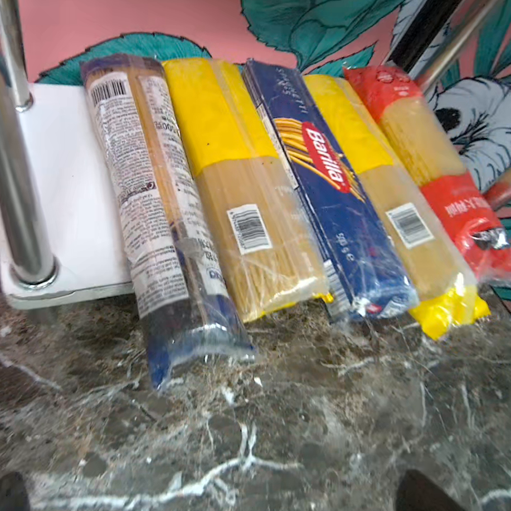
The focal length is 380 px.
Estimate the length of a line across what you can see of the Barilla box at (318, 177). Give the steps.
Real size ≈ 26.2 cm
Edges: (266, 64), (384, 317)
Size in pixels = sqrt((384 - 266)^2 + (317 - 64)^2) = 279 px
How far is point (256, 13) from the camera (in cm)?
45.9
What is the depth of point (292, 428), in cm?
31.7
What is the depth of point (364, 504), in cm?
30.2
